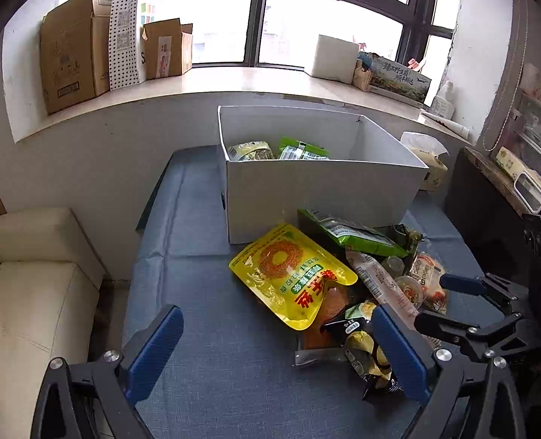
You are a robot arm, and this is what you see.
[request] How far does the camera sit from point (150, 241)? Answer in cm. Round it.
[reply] 28 centimetres.
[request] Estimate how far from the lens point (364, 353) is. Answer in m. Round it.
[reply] 0.17 metres.
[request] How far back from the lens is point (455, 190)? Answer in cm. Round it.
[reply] 67 centimetres.
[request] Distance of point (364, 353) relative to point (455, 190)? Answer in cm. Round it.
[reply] 84 centimetres.
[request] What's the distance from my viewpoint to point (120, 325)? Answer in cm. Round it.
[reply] 68 centimetres.
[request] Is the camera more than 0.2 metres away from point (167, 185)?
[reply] Yes.
